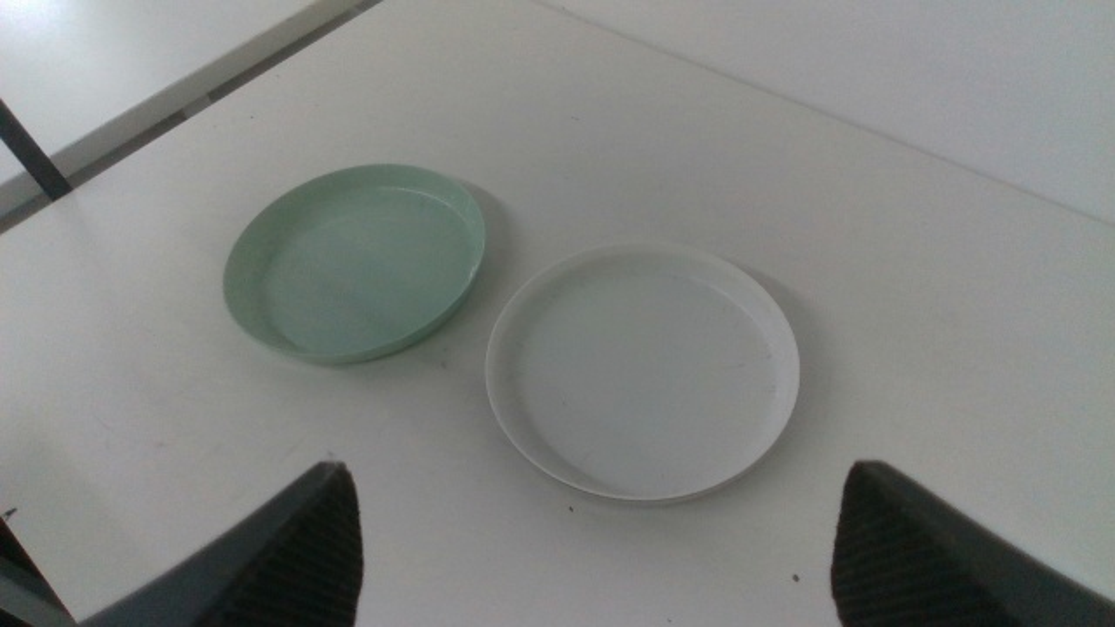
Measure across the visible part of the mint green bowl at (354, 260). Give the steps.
Actual span ~ 18.7 cm
Edge pixels: (228, 307), (481, 223)
Span in pixels = sqrt((481 - 228)**2 + (307 - 223)**2) = 267 px
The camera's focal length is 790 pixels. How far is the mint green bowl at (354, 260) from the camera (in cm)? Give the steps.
Distance from the camera = focal length * actual span / span in pixels = 790 * 18.7 / 267 = 55.3 cm
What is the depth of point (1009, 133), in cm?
53.6
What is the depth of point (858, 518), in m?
0.111
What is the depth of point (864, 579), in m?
0.109
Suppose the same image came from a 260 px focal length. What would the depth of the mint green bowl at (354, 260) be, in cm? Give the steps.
Distance from the camera = focal length * actual span / span in pixels = 260 * 18.7 / 267 = 18.2 cm
